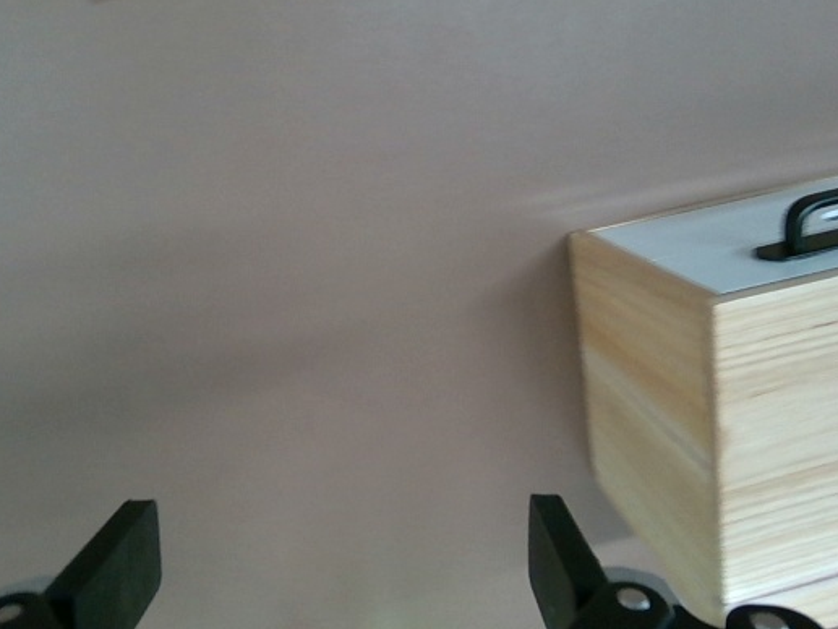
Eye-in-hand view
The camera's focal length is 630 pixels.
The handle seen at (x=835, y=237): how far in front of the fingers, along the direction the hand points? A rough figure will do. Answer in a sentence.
The fingertips would come level with the handle seen at (x=835, y=237) after a forward move of 24 centimetres.
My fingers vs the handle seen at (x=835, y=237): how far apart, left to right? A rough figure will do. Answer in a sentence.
The TCP must translate sideways to align with the handle seen at (x=835, y=237), by 30 centimetres right.
